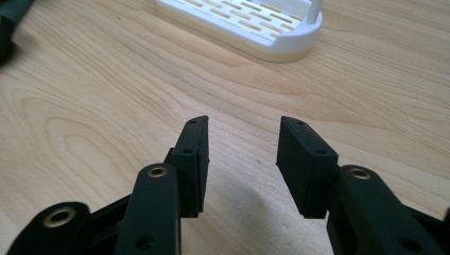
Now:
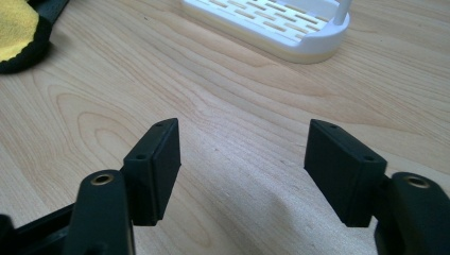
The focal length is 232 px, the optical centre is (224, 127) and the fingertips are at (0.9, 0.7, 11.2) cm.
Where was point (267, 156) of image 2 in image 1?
[244, 157]
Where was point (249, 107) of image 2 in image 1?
[226, 108]
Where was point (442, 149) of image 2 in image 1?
[409, 143]
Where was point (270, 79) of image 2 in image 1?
[246, 78]
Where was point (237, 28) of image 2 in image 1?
[213, 27]
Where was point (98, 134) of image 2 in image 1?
[68, 140]
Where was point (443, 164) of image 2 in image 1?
[410, 157]
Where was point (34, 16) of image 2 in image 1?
out of view
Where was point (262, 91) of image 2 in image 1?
[238, 91]
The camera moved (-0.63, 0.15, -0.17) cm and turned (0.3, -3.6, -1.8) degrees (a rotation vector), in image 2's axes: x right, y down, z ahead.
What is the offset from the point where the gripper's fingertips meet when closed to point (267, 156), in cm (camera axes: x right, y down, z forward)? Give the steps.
In image 1: (244, 157)
Lens distortion: small
Without the rotation = (244, 157) rotated by (-0.3, 3.6, 1.8) degrees = (258, 159)
Parallax in x = 258 − 267 = -9 px, too small to triangulate
Estimated depth ≈ 14.0 cm
Right of the camera = (x − centre x) × depth / focal length = (267 − 224) × 14.0 / 232 = 2.6 cm
Down from the camera = (y − centre y) × depth / focal length = (156 − 127) × 14.0 / 232 = 1.8 cm
Offset = (right, down, depth) − fingertips = (2.6, 1.8, 14.0) − (0.9, 0.7, 11.2) = (1.7, 1.1, 2.8) cm
If I closed now, would that point be between the fingertips? no
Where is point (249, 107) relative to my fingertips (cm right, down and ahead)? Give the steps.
In image 1: (226, 108)
Lens distortion: small
Without the rotation = (226, 108) rotated by (-0.3, 3.6, 1.8) degrees = (241, 109)
Parallax in x = 241 − 249 = -8 px, too small to triangulate
Estimated depth ≈ 16.2 cm
Right of the camera = (x − centre x) × depth / focal length = (249 − 224) × 16.2 / 232 = 1.7 cm
Down from the camera = (y − centre y) × depth / focal length = (107 − 127) × 16.2 / 232 = -1.4 cm
Offset = (right, down, depth) − fingertips = (1.7, -1.4, 16.2) − (0.9, 0.7, 11.2) = (0.8, -2.1, 5.0) cm
If I closed now, would that point be between the fingertips? no
